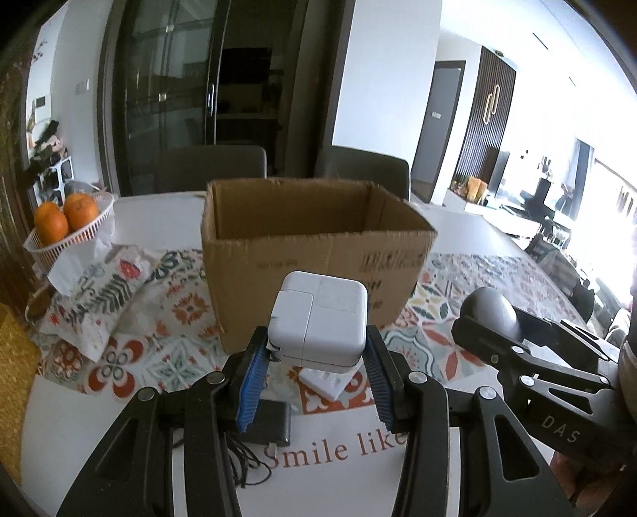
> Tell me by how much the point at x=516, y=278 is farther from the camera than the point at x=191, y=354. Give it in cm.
Close to 23.5 cm.
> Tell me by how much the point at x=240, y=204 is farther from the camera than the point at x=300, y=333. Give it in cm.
Close to 19.4 cm.
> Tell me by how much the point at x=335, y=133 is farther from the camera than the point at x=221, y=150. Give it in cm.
Close to 67.1 cm.
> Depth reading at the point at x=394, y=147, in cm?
About 141.3 cm.
